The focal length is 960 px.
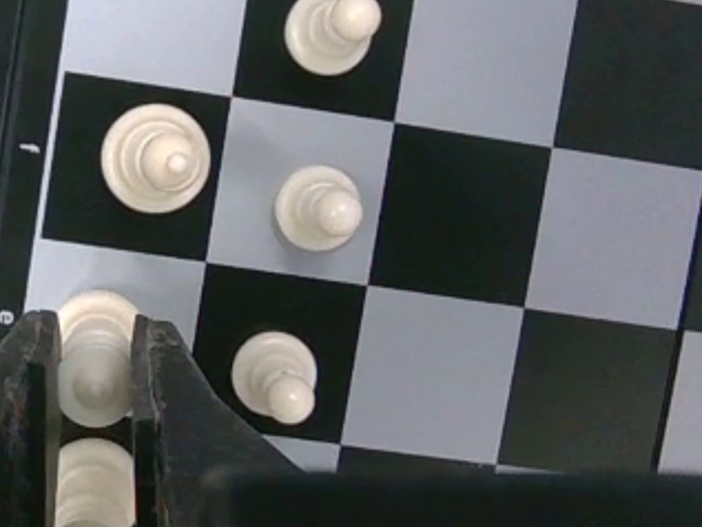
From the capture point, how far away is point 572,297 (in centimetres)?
20.1

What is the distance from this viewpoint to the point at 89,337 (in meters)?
0.170

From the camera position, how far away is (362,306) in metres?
0.190

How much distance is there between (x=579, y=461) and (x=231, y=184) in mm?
89

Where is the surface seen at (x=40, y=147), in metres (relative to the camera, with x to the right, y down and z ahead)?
(-0.057, -0.021, 0.170)

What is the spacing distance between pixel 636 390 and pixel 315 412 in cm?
6.4

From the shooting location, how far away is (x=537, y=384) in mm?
202

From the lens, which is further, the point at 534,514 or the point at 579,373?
the point at 579,373

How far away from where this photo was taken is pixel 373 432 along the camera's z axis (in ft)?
0.636

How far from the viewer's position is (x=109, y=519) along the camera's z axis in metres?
0.167

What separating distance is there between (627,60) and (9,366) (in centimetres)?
13.8

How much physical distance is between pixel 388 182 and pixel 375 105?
1.5 centimetres

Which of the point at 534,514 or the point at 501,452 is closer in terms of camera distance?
the point at 534,514

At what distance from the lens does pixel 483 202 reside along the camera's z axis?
0.194 metres

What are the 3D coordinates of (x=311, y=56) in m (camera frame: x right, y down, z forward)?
(-0.008, -0.038, 0.177)

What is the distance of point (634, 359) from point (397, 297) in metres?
0.050

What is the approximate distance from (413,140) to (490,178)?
1.7cm

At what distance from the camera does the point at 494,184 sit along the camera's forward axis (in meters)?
0.195

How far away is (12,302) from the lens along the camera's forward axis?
0.565 ft

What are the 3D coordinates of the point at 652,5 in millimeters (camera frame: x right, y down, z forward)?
(56, -50, 199)

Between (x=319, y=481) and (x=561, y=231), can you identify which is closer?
(x=319, y=481)
